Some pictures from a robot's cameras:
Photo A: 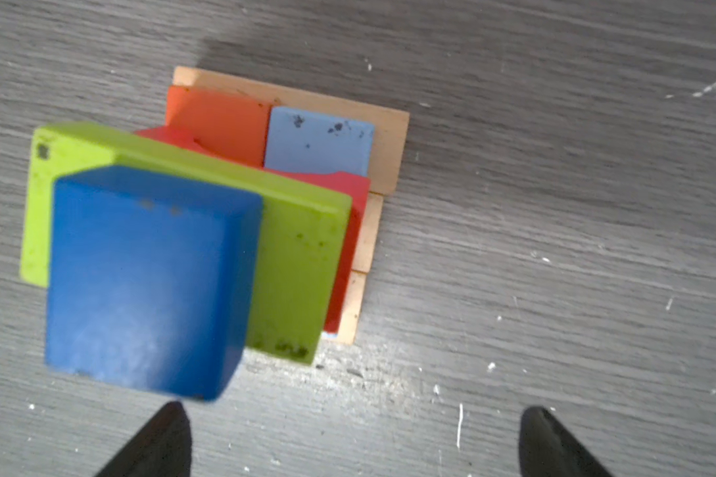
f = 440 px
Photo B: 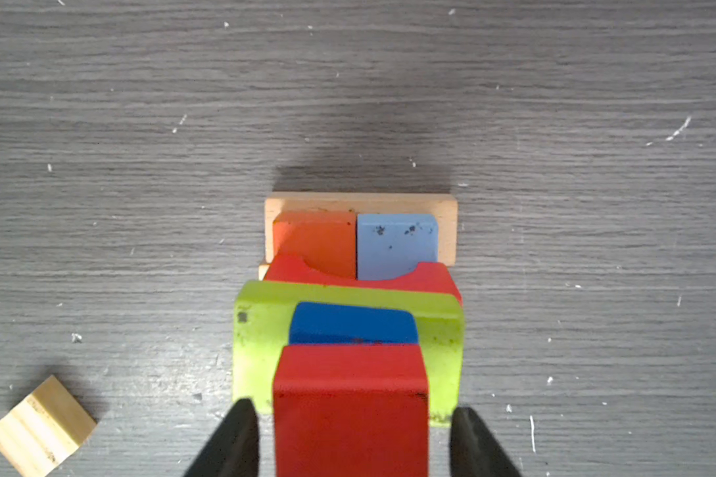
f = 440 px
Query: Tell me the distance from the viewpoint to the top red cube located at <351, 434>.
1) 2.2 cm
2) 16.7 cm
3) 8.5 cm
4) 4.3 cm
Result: 3) 8.5 cm
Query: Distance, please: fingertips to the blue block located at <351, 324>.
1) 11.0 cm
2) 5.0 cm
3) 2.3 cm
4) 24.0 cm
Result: 3) 2.3 cm
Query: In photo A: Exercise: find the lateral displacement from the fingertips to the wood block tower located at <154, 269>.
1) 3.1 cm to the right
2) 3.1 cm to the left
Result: 2) 3.1 cm to the left
